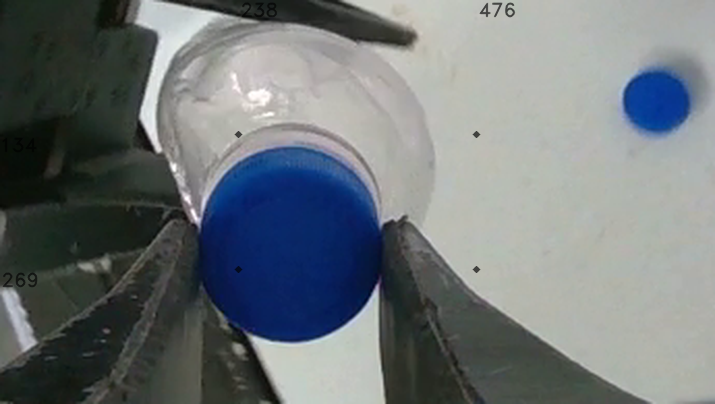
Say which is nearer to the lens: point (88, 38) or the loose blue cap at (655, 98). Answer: Point (88, 38)
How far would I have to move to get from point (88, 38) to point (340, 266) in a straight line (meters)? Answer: 0.127 meters
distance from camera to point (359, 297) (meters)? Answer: 0.142 meters
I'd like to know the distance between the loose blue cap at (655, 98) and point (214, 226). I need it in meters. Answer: 0.334 meters
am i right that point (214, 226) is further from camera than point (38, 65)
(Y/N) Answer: N
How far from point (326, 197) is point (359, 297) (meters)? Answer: 0.017 meters
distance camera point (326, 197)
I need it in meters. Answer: 0.137 meters
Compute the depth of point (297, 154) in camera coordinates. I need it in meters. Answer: 0.138 meters
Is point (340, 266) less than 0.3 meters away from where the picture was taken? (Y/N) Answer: Y
